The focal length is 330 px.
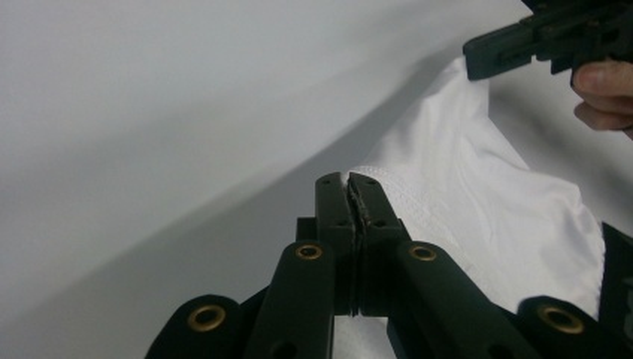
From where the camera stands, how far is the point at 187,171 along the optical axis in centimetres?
14.9

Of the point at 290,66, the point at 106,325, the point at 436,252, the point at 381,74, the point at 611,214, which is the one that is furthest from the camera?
the point at 611,214

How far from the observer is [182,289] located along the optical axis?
0.417 feet

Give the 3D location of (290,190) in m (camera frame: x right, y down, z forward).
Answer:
(-0.013, 0.006, 0.166)

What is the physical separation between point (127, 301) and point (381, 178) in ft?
0.38

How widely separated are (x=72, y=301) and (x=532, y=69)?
42.5cm

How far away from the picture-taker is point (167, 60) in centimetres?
17.3

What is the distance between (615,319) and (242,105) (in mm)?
260

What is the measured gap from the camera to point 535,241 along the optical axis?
0.21 metres

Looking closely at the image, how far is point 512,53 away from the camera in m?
0.21

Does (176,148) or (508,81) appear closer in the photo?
(176,148)

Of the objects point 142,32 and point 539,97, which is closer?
point 142,32

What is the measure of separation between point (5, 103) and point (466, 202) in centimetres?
23.5

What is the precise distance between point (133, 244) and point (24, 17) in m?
0.13

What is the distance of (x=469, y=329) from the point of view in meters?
0.05

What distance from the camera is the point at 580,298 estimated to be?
203 millimetres

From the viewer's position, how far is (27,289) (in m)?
0.11

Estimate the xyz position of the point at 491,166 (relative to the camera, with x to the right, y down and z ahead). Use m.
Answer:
(0.120, -0.009, 0.221)

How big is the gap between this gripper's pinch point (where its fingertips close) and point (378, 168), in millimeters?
53

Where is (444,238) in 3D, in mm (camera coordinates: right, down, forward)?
(69, 32, 175)

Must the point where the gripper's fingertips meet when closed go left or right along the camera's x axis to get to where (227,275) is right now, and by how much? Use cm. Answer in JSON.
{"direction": "left", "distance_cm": 4.7}

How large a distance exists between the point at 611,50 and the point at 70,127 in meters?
0.30

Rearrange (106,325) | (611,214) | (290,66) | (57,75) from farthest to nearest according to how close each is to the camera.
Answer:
(611,214) > (290,66) > (57,75) > (106,325)

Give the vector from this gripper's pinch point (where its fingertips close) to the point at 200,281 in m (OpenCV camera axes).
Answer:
(-0.056, 0.034, 0.017)

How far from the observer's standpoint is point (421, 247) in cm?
7.4

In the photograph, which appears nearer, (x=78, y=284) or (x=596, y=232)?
(x=78, y=284)

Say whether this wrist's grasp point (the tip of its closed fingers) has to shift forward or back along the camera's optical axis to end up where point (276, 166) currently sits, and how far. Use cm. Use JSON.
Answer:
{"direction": "forward", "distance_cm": 5.6}
